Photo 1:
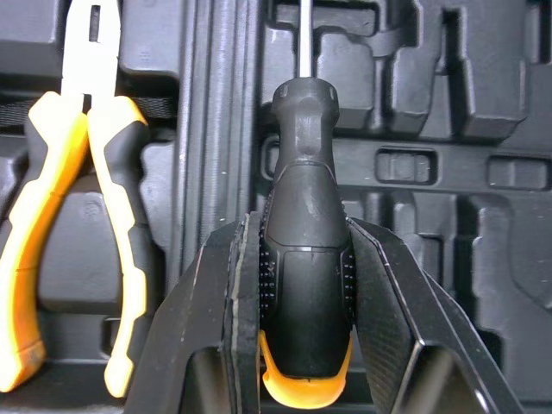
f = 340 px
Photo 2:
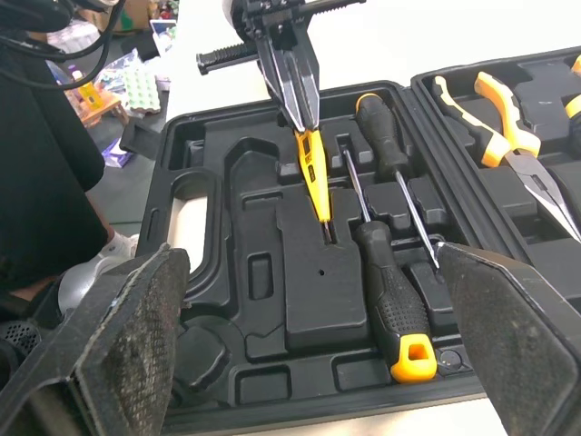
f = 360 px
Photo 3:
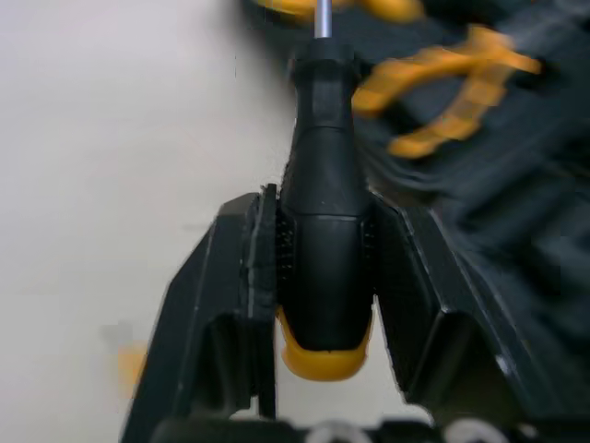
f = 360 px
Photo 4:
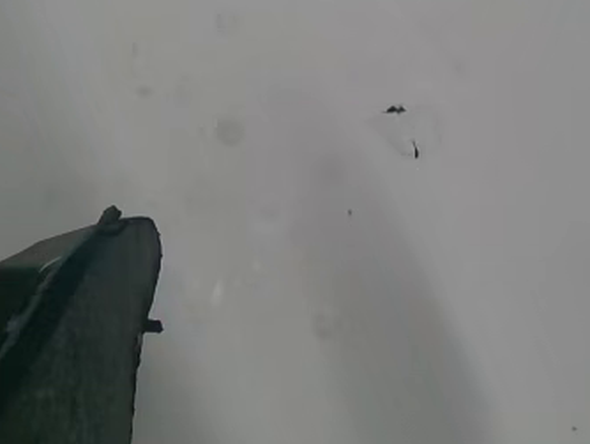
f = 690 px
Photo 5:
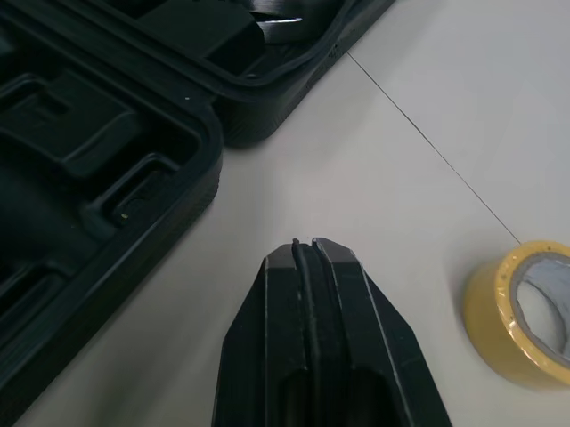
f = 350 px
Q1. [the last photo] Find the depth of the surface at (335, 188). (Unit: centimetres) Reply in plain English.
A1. From where the picture was taken, the surface at (335, 188) is about 12.6cm away.

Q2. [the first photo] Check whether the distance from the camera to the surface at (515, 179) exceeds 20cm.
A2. No.

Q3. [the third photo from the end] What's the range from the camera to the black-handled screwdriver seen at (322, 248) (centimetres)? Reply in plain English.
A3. The black-handled screwdriver seen at (322, 248) appears at a camera distance of 7.7cm.

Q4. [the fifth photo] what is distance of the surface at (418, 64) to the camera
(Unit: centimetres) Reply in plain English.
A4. The surface at (418, 64) appears at a camera distance of 16.6cm.

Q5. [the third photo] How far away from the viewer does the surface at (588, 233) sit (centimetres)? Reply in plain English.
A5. The surface at (588, 233) sits 16.4cm from the camera.

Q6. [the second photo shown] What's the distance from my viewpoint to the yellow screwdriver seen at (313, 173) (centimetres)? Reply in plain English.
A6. Looking through the camera, the yellow screwdriver seen at (313, 173) is about 23.3cm away.

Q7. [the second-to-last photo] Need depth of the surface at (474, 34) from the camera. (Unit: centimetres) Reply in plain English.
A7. From the lens, the surface at (474, 34) is about 17.0cm away.

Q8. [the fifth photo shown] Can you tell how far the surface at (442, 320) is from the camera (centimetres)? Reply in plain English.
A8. Along the camera's viewing axis, the surface at (442, 320) is 11.1cm out.

